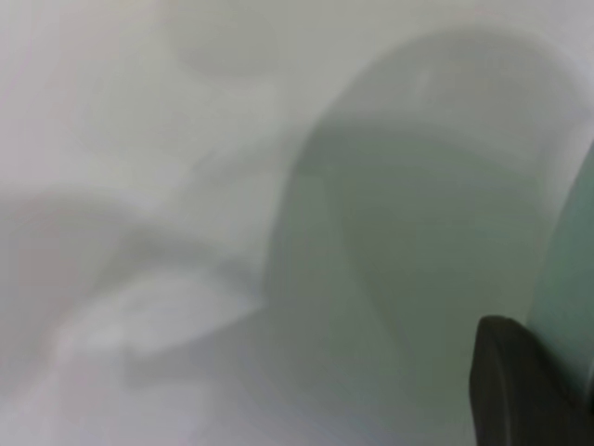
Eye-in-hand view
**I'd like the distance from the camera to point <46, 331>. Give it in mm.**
It's roughly 138 mm from the lens.

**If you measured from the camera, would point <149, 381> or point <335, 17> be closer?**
It looks like point <149, 381> is nearer.

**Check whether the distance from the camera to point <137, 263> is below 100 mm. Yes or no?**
No.

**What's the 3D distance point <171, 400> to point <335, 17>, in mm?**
124 mm or so.

